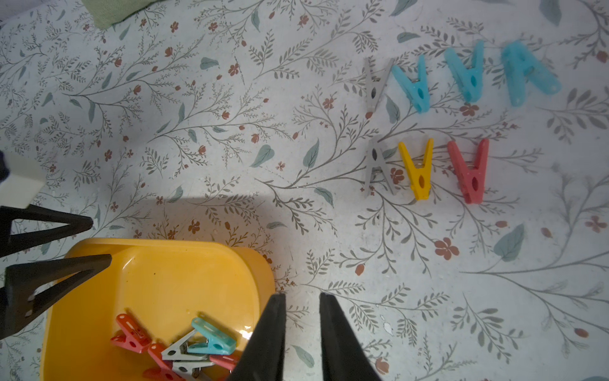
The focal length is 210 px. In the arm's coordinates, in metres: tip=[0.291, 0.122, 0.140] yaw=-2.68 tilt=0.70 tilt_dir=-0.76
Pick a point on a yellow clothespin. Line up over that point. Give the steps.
Yellow clothespin: at (419, 175)
Going straight down, the gripper lands at: (338, 264)
Error right in the image ≈ 0.079 m
Error up in the image ≈ 0.080 m
Image right, in the arm's axes = (cos(yaw), sin(yaw)) = (cos(-2.68), sin(-2.68)) = (-0.895, -0.445)
Image up, in the arm's axes = (-sin(yaw), cos(yaw)) = (0.445, -0.895)
Move = error right × image right + error up × image up = 0.079 × (-0.895, -0.445) + 0.080 × (0.445, -0.895) = (-0.035, -0.107) m
Target = tip + move = (0.291, 0.122) + (-0.035, -0.107) = (0.256, 0.015) m
Distance to move = √((-0.035)² + (-0.107)²) = 0.113 m
Lined up to begin with (within 0.02 m)? 0.113 ≥ 0.02, so no
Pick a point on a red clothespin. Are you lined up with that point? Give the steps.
Red clothespin: at (136, 340)
Going straight down, the gripper lands at: (338, 264)
Error right in the image ≈ -0.237 m
Error up in the image ≈ -0.089 m
Image right, in the arm's axes = (cos(yaw), sin(yaw)) = (cos(-2.68), sin(-2.68)) = (-0.895, -0.445)
Image up, in the arm's axes = (-sin(yaw), cos(yaw)) = (0.445, -0.895)
Move = error right × image right + error up × image up = -0.237 × (-0.895, -0.445) + (-0.089) × (0.445, -0.895) = (0.173, 0.185) m
Target = tip + move = (0.291, 0.122) + (0.173, 0.185) = (0.464, 0.307) m
Distance to move = √(0.173² + 0.185²) = 0.253 m
Lined up (within 0.02 m)? 0.253 ≥ 0.02, so no
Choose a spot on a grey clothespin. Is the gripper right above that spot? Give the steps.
Grey clothespin: at (375, 88)
Going straight down, the gripper lands at: (338, 264)
Error right in the image ≈ 0.045 m
Error up in the image ≈ 0.169 m
Image right, in the arm's axes = (cos(yaw), sin(yaw)) = (cos(-2.68), sin(-2.68)) = (-0.895, -0.445)
Image up, in the arm's axes = (-sin(yaw), cos(yaw)) = (0.445, -0.895)
Move = error right × image right + error up × image up = 0.045 × (-0.895, -0.445) + 0.169 × (0.445, -0.895) = (0.035, -0.171) m
Target = tip + move = (0.291, 0.122) + (0.035, -0.171) = (0.326, -0.049) m
Distance to move = √(0.035² + (-0.171)²) = 0.175 m
Lined up (within 0.02 m)? 0.175 ≥ 0.02, so no
